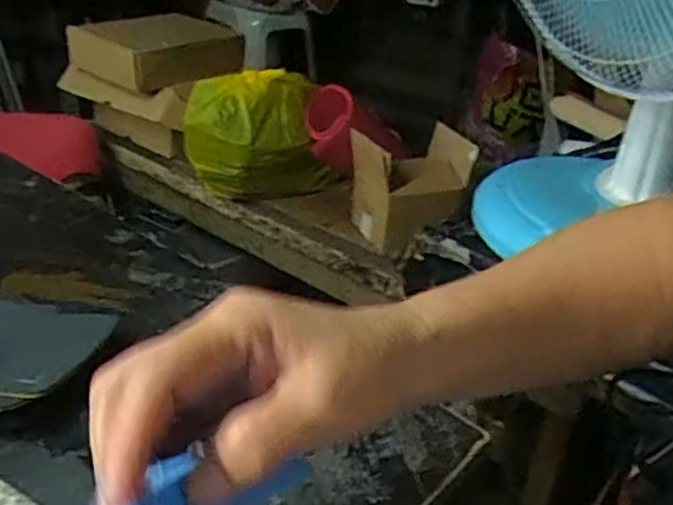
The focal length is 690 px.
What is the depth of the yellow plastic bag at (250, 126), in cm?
117.2
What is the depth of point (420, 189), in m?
1.017
